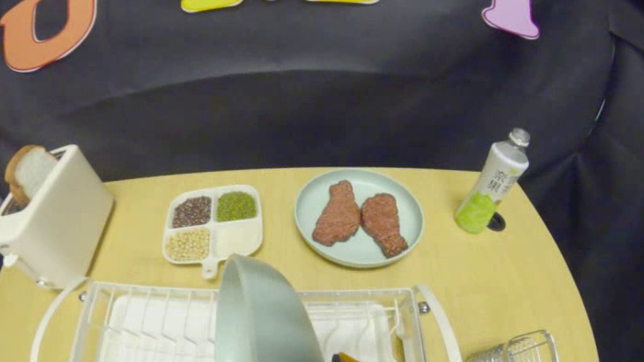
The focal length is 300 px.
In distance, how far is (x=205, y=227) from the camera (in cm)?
44.3

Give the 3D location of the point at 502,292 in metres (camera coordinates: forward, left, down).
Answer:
(0.366, -0.285, 0.179)

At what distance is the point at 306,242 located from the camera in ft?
1.367

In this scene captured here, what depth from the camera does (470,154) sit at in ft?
2.406

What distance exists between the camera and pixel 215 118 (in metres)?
0.599

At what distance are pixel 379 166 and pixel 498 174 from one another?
383mm

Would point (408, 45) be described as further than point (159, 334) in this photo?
Yes

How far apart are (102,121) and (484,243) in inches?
32.59

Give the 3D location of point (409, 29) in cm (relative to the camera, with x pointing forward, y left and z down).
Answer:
(50.0, -17.3, -36.2)

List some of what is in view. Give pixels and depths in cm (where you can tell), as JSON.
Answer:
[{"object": "white toaster", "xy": [53, 212]}, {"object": "green-and-white bottle", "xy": [491, 185], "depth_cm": 39.6}, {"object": "wooden table", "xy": [513, 290], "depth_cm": 36.7}, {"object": "white wire dish rack", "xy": [145, 355]}, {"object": "pale grey-green plate", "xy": [275, 355], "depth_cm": 7.7}]

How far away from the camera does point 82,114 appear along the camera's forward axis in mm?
495

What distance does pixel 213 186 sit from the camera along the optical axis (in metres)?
0.544

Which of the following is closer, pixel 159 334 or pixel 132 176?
pixel 159 334

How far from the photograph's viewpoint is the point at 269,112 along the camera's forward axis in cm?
61.2

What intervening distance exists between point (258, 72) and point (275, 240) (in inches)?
14.81

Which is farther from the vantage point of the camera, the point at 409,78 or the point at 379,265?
the point at 409,78

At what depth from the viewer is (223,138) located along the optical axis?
638mm

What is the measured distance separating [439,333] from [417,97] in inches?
21.12
